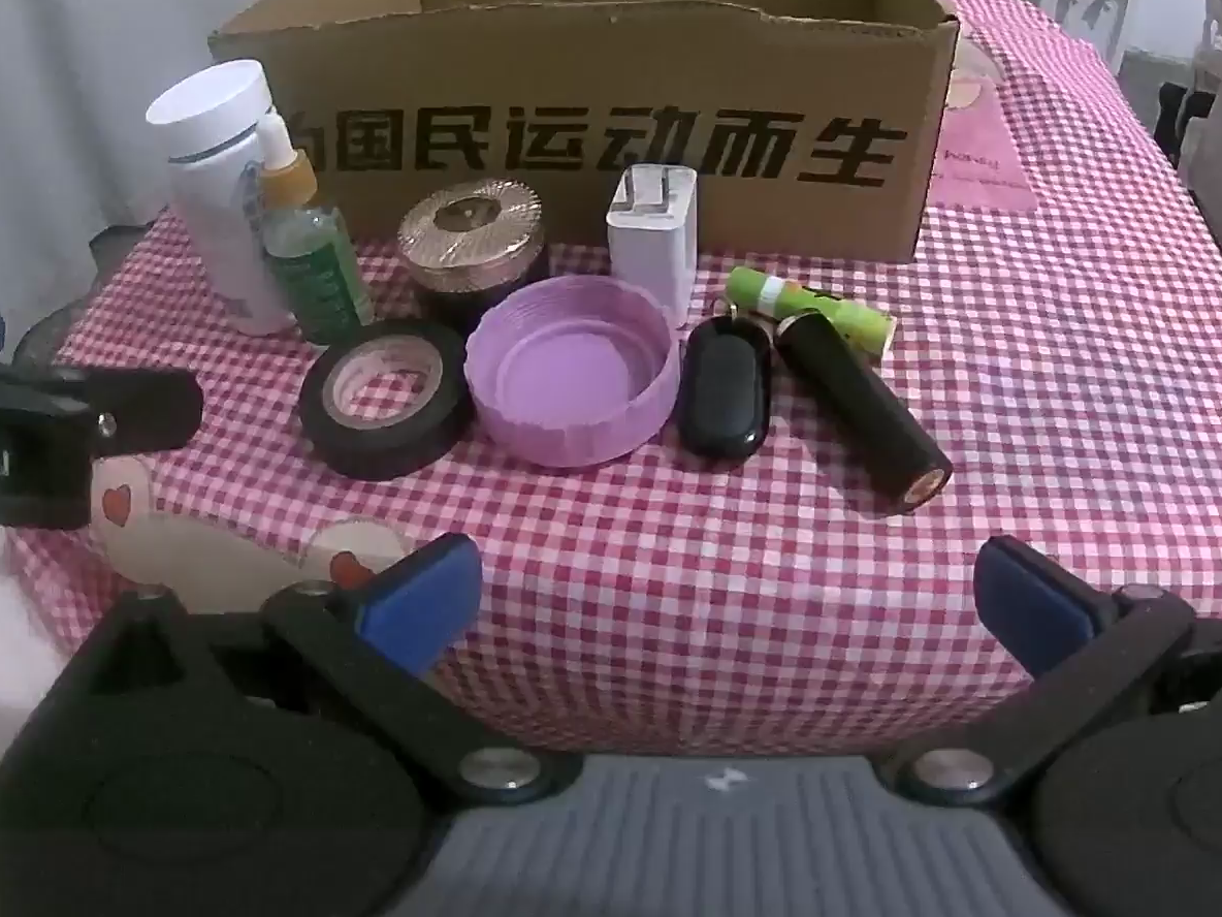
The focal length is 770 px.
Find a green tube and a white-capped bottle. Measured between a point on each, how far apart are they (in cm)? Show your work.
Green tube: pixel (752, 291), depth: about 28.7 cm
White-capped bottle: pixel (207, 119), depth: about 21.5 cm
Difference across the image: about 20.0 cm
Depth difference = 28.7 - 21.5 = 7.2 cm
Straight-line distance = sqrt(difference across the image^2 + depth difference^2) = sqrt(20.0^2 + 7.2^2) = 21.3 cm
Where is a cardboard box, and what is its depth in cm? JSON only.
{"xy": [769, 44], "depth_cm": 25.2}
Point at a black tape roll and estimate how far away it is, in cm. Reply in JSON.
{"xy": [391, 445], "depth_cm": 23.1}
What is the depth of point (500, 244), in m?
0.260
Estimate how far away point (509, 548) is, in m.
0.222
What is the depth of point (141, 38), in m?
0.971
